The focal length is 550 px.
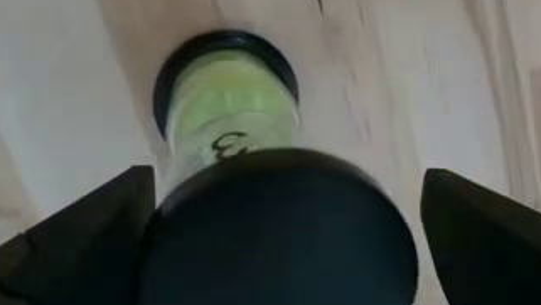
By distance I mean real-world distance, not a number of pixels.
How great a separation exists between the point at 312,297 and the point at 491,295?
0.088 feet

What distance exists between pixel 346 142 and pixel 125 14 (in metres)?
0.086

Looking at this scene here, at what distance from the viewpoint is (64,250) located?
70 mm

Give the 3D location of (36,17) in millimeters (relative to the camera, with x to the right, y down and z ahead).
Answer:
(-71, -41, 159)

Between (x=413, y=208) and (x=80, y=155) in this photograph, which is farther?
(x=413, y=208)

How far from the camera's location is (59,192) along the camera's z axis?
0.182 metres

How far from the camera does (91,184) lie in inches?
7.21

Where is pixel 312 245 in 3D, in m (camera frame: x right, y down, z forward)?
(0.006, 0.014, 0.086)

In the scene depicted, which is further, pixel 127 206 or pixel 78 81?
pixel 78 81

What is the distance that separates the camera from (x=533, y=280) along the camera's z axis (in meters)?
0.077

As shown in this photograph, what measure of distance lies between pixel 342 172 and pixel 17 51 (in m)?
0.122

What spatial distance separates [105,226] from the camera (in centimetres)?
7.8

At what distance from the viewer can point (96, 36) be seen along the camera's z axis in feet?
0.540

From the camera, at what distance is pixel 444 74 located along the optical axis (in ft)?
0.621

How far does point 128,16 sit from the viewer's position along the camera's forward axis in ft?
0.537

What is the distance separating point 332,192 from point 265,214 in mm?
11

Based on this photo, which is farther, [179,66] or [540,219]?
[179,66]

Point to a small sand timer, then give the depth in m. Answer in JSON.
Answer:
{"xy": [224, 103], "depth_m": 0.141}
